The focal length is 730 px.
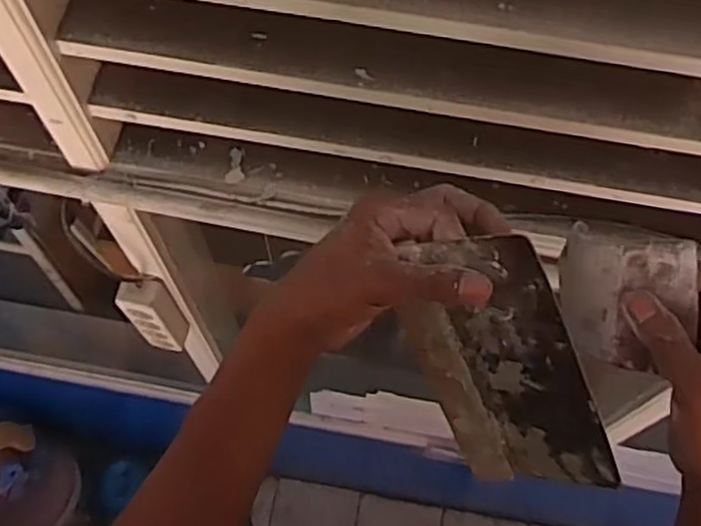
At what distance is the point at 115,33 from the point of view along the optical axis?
0.601 meters

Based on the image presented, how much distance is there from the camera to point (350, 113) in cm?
66.8

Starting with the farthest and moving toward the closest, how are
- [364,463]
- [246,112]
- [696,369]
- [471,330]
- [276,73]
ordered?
[364,463] > [246,112] > [276,73] > [471,330] > [696,369]

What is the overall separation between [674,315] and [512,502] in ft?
7.517

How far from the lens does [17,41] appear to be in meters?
0.577

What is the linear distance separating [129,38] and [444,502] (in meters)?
2.315

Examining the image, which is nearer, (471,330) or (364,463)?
(471,330)

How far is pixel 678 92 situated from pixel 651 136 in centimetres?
3.9

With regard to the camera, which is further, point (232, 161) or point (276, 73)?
point (232, 161)

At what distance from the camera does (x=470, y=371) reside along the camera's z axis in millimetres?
486

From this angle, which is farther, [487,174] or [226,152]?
[226,152]

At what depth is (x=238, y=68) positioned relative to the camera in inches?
23.53

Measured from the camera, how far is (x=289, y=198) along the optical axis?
2.432ft

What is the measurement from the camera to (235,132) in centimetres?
67.3

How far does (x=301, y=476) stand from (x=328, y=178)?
6.808ft

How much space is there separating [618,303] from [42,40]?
1.569 feet

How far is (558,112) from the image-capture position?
0.569 m

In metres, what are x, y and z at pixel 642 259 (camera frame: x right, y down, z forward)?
(0.170, -0.002, 0.425)

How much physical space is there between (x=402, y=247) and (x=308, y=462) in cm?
229.0

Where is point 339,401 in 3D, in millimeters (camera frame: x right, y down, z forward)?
(-25, 303, 1594)

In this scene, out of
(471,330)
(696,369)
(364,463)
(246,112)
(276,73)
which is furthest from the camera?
(364,463)

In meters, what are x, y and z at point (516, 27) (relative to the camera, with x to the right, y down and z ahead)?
(0.116, -0.164, 0.509)

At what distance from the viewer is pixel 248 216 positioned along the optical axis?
738 mm
